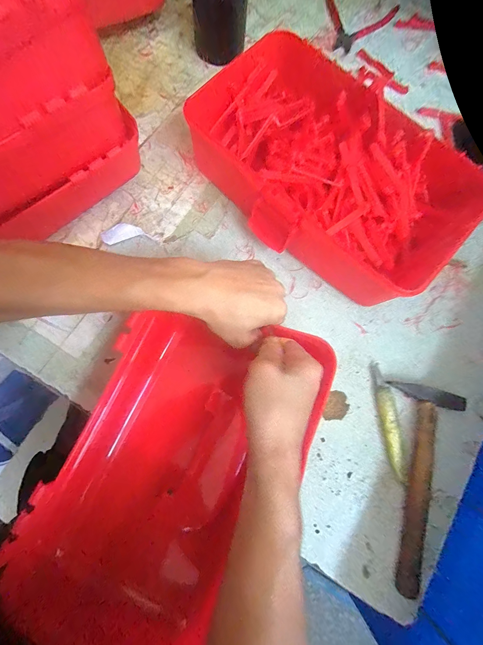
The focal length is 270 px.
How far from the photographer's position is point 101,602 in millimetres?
263

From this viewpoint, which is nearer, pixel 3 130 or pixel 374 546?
pixel 3 130

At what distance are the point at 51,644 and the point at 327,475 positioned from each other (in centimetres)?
30.7

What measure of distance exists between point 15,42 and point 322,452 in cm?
48.9

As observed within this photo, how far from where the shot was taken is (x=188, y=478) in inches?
13.38

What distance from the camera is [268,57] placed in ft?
1.212

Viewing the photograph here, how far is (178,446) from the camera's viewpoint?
35.0cm

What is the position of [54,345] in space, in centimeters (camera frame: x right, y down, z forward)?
(-24.3, 3.1, 33.8)

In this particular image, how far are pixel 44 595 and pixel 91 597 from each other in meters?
0.044

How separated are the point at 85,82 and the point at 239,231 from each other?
0.732ft

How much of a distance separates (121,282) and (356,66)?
1.776ft

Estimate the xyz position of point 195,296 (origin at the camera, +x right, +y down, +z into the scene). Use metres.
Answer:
(-0.042, -0.023, 0.241)

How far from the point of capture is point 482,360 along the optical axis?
0.381 meters

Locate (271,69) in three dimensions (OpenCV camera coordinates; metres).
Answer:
(0.039, -0.344, 0.381)

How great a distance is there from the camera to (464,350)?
38.2 centimetres

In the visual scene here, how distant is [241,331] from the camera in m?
0.267

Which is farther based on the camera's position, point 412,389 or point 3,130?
point 412,389

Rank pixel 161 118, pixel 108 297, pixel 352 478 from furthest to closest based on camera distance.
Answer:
pixel 161 118
pixel 352 478
pixel 108 297

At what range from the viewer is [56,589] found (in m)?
0.250

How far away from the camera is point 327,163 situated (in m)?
0.353

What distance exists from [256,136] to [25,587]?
21.89 inches

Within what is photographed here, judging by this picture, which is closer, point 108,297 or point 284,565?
point 284,565

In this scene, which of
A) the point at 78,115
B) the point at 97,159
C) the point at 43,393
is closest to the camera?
the point at 78,115
